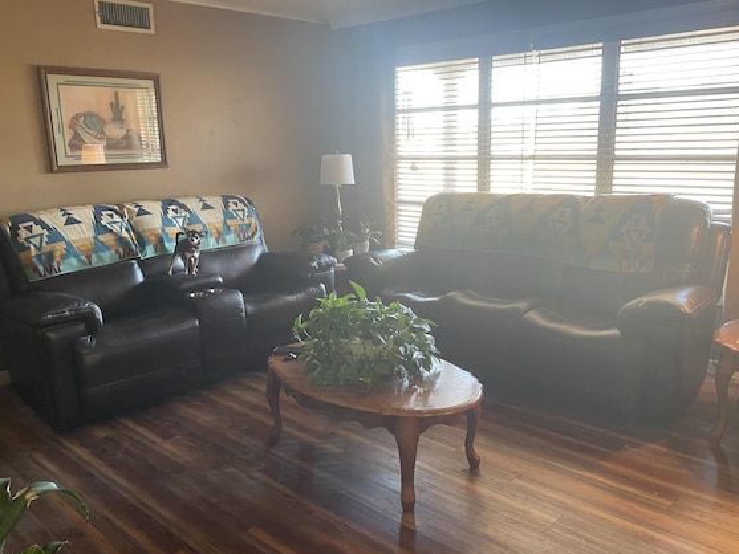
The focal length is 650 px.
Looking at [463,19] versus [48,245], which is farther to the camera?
[463,19]

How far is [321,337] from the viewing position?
2.74 meters

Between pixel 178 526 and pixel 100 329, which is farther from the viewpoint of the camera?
pixel 100 329

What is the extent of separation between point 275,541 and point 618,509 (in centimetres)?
130

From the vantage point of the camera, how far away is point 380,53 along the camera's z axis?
5.40m

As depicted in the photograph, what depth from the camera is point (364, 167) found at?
568 cm

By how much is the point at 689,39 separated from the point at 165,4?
3.34 metres

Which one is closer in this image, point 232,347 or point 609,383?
point 609,383

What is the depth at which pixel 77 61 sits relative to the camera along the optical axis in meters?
4.06

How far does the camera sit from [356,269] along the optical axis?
4.32m

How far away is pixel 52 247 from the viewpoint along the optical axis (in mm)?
3663

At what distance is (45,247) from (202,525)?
2.02 metres

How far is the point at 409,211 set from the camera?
218 inches

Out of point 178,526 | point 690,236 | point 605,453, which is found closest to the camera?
point 178,526

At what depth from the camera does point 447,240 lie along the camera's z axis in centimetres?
443

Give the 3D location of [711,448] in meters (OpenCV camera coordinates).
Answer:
(1.54, 0.77, 2.90)

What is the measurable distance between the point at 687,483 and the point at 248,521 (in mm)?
1764

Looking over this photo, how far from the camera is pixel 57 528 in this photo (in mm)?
2414

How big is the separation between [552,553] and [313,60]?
14.2 feet

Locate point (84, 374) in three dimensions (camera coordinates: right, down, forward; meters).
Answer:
(-1.41, 0.48, 3.21)

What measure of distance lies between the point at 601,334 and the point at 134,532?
2277 mm

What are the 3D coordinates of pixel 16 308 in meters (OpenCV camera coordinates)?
(-1.81, 0.16, 3.34)

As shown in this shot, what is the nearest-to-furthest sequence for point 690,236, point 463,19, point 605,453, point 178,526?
point 178,526
point 605,453
point 690,236
point 463,19
